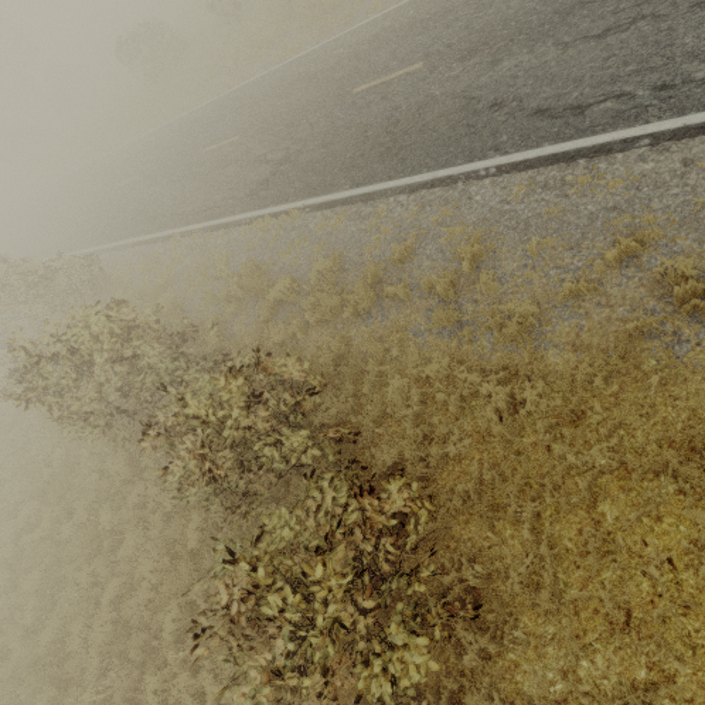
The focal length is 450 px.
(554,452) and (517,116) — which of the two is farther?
(517,116)

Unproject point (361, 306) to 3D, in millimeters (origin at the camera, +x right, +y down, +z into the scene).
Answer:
(192, -864, 8436)

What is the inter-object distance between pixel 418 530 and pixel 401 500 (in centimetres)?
68

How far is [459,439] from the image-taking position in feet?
21.7

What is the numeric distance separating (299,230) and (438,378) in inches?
236

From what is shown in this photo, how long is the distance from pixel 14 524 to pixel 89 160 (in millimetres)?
24338

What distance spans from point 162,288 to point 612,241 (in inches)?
507

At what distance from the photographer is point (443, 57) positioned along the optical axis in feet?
34.1

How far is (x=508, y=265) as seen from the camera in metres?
7.26

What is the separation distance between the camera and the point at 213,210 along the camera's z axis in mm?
14513

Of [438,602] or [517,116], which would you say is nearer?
[438,602]

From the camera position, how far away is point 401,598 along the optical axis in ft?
20.4

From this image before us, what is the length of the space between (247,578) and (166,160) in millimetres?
19123

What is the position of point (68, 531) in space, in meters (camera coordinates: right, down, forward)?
(-6.72, 4.25, 11.28)

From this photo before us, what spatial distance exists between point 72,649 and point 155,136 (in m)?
20.9

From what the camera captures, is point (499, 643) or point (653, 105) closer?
point (499, 643)

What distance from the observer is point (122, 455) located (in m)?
10.8

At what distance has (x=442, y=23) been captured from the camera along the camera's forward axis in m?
11.1

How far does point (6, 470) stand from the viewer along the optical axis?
14.4 metres

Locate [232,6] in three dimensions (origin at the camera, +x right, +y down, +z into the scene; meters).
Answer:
(-5.83, -17.03, 22.19)

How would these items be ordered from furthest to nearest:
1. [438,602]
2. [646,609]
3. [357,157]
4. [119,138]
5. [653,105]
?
[119,138], [357,157], [653,105], [438,602], [646,609]

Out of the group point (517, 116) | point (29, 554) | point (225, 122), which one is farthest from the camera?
point (225, 122)
